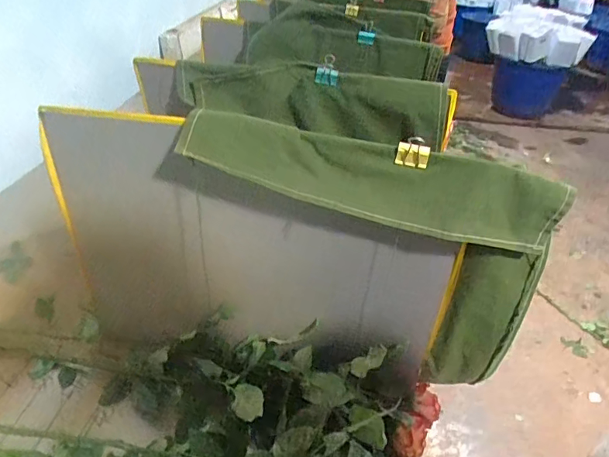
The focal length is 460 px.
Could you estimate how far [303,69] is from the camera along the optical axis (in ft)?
2.138

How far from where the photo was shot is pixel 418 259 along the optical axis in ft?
1.832

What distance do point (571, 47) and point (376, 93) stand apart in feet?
6.137

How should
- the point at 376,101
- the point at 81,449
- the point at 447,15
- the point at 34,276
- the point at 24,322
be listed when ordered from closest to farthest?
1. the point at 81,449
2. the point at 376,101
3. the point at 24,322
4. the point at 34,276
5. the point at 447,15

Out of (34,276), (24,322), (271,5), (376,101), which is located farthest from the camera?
(271,5)

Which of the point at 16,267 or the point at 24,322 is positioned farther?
the point at 16,267

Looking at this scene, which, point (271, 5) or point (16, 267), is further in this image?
point (271, 5)

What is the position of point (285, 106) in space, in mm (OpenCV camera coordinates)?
(-29, -187, 709)

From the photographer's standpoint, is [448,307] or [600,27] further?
[600,27]

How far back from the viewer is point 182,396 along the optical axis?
0.646m

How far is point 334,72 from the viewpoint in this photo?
65.5 cm

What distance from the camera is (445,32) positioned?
196.0cm

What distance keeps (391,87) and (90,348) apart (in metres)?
0.598

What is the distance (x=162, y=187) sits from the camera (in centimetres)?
55.2

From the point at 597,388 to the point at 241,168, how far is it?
1608mm

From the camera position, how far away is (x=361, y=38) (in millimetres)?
858

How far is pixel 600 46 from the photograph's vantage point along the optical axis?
207.4cm

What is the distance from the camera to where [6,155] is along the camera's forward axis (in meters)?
1.172

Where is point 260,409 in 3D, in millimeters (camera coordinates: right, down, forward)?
(-52, 214, 548)

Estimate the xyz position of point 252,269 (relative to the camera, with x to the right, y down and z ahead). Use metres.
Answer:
(-0.070, 0.055, 0.617)

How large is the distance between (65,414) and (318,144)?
517 millimetres

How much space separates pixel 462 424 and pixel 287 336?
1.058 m

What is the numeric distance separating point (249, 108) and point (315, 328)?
34.1 centimetres
